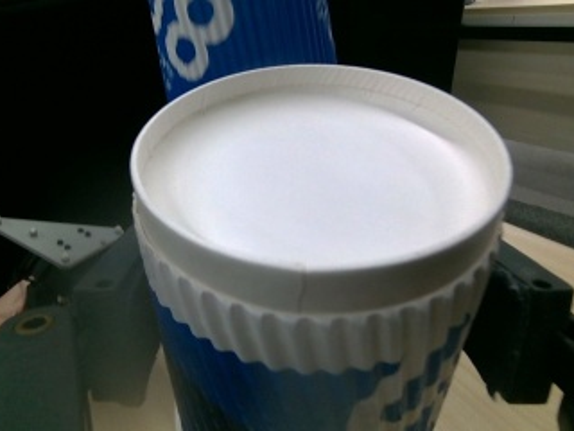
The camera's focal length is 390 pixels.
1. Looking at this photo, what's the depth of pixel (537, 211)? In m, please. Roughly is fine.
About 1.60 m.
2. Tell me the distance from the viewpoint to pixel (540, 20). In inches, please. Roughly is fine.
Close to 52 in.
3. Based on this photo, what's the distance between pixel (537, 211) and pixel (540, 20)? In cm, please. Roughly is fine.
Close to 70 cm.
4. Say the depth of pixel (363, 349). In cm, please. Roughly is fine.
Maybe 6 cm.
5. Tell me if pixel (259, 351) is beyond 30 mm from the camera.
yes
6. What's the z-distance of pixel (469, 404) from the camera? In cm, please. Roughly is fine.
That's 33 cm.
